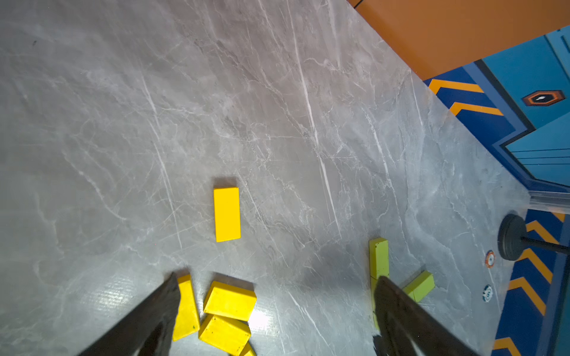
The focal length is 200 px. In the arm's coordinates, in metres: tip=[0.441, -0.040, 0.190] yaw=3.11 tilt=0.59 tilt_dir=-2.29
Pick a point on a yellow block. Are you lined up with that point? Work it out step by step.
Yellow block: at (226, 197)
Spot straight below the gripper: (227, 216)
Gap right in the picture ≈ -0.001 m
Gap up in the picture ≈ 0.022 m
Picture right, in the arm's axes = (cos(yaw), sin(yaw)) = (cos(3.11), sin(3.11)) = (-1.000, 0.032)
Picture up, in the arm's axes = (-sin(yaw), cos(yaw)) = (-0.032, -1.000)
Move = gap right * picture right + gap up * picture up = -0.001 * (-1.000, 0.032) + 0.022 * (-0.032, -1.000) = (0.000, -0.022) m
Goal = tip + move = (0.441, -0.040) + (0.000, -0.022) = (0.441, -0.062) m
Distance to move = sqrt(0.000^2 + (-0.022)^2) = 0.022 m
Lined up (within 0.02 m)? 0.022 >= 0.02, so no
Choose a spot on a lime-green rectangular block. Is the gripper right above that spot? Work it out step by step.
Lime-green rectangular block: at (378, 244)
Spot straight below the gripper: (227, 216)
Gap right in the picture ≈ 0.252 m
Gap up in the picture ≈ -0.066 m
Picture right, in the arm's axes = (cos(yaw), sin(yaw)) = (cos(3.11), sin(3.11)) = (-1.000, 0.032)
Picture up, in the arm's axes = (-sin(yaw), cos(yaw)) = (-0.032, -1.000)
Move = gap right * picture right + gap up * picture up = 0.252 * (-1.000, 0.032) + (-0.066) * (-0.032, -1.000) = (-0.250, 0.074) m
Goal = tip + move = (0.441, -0.040) + (-0.250, 0.074) = (0.191, 0.034) m
Distance to move = sqrt((-0.250)^2 + 0.074^2) = 0.261 m
Lined up (within 0.02 m)? 0.261 >= 0.02, so no
